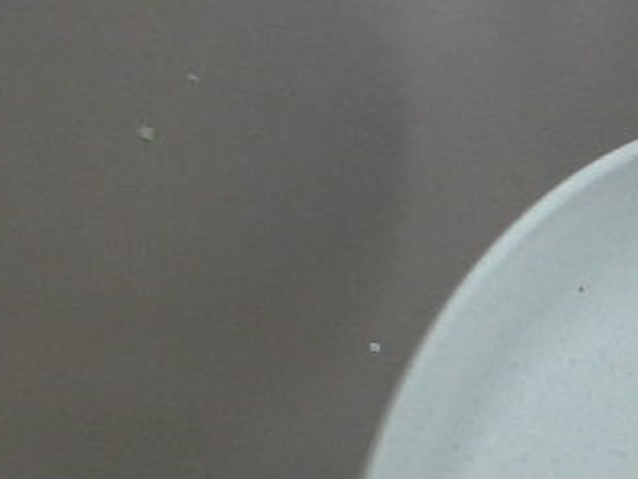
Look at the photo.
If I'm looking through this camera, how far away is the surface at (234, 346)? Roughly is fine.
About 32 centimetres
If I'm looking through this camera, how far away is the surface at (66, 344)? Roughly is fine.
About 30 centimetres
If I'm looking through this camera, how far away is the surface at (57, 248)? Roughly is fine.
About 30 centimetres
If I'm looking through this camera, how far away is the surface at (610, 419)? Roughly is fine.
About 19 centimetres
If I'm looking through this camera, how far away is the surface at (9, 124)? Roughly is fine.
About 30 centimetres
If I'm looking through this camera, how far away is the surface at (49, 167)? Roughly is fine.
About 30 centimetres
